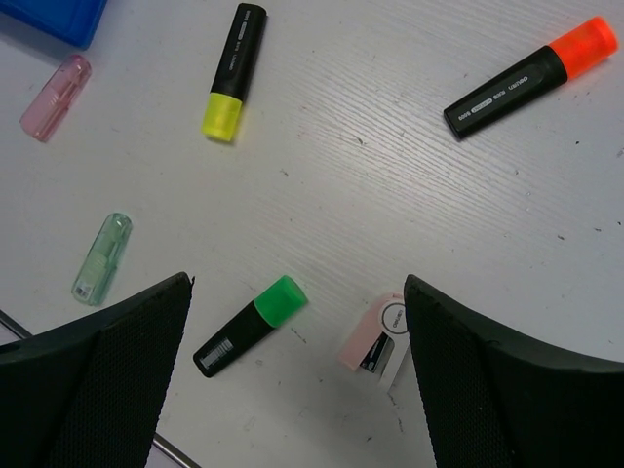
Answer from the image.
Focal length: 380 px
Is the pale pink stick seen at x=375, y=336 positioned to the left or right of the gripper in this frame? -> right
Is the orange-capped highlighter seen at x=531, y=76 positioned to the left or right of the gripper in this frame? -> right
Is the mint stick seen at x=101, y=257 positioned to the left or right of the gripper in this frame? -> left
Is the green-capped highlighter seen at x=250, y=325 positioned to the left or right of the gripper in this frame? -> left
